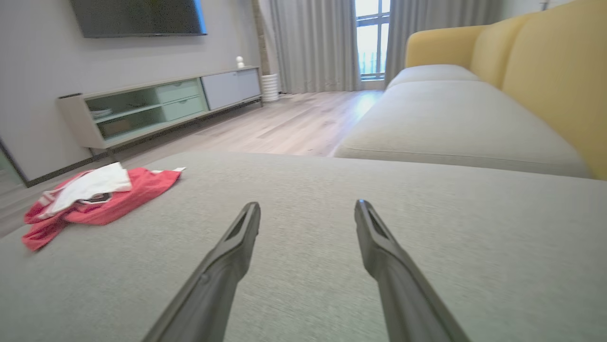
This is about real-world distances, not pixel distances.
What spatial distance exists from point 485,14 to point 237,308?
3858 mm

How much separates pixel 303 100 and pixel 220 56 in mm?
1168

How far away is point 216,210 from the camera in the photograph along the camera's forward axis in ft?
1.07

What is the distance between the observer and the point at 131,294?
9.06 inches

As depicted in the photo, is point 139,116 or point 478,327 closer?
point 478,327

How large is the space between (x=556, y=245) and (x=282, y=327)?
0.26 m

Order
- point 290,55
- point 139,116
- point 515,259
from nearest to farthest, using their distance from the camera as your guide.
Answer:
1. point 515,259
2. point 139,116
3. point 290,55

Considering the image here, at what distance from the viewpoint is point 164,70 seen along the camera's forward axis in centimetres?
226.9

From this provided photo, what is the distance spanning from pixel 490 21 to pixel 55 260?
12.997ft

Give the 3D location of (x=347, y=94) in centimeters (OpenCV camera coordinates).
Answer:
(62.7, -134.8, 331.1)

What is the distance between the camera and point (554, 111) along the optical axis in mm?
653

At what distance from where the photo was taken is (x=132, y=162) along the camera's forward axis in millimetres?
1739

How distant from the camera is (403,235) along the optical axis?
24.2cm

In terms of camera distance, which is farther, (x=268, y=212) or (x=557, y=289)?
(x=268, y=212)

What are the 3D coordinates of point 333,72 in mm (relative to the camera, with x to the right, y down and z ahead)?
(463, -1811, 3595)

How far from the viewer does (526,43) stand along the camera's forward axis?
0.95m

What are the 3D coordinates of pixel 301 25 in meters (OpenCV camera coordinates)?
(-0.034, -2.466, 3.467)

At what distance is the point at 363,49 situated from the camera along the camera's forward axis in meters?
3.41

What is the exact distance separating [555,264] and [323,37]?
3.98 metres

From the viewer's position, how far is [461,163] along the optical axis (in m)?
0.51

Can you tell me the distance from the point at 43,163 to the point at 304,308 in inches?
93.97

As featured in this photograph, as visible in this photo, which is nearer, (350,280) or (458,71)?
(350,280)

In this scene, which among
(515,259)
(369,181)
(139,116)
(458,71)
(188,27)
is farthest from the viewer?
(188,27)
